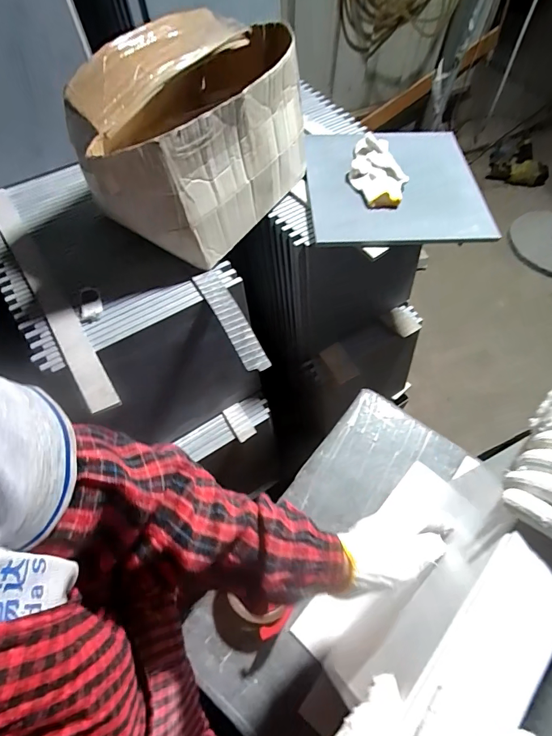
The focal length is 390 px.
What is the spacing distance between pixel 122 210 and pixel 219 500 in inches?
17.11

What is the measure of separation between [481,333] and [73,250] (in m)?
1.352

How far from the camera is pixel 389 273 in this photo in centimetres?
86.0

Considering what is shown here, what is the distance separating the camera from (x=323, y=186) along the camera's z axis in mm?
702

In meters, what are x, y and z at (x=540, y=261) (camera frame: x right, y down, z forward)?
(1.100, -0.444, 1.638)

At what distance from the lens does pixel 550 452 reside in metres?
0.317

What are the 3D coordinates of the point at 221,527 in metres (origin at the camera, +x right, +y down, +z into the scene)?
(-0.040, 0.119, 0.294)

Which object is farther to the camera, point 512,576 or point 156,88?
point 156,88

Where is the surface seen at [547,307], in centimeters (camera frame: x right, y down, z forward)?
(108.9, -24.2, 157.8)

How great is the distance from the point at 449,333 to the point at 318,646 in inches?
45.92

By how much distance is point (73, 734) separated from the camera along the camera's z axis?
0.190 m

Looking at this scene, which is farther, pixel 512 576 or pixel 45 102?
pixel 45 102

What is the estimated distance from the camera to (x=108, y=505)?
24.9 centimetres

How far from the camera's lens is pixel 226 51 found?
0.594 meters

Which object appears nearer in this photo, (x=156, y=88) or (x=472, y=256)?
(x=156, y=88)

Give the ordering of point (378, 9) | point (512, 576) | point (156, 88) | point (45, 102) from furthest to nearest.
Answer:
point (378, 9) → point (45, 102) → point (156, 88) → point (512, 576)

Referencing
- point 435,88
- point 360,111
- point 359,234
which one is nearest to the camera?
point 359,234

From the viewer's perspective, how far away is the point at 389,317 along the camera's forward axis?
0.924 m

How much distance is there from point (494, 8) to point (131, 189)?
1.951 meters

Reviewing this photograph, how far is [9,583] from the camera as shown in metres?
0.174

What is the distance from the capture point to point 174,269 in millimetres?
655

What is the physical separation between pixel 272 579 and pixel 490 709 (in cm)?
15.8

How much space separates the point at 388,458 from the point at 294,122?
56.4 cm
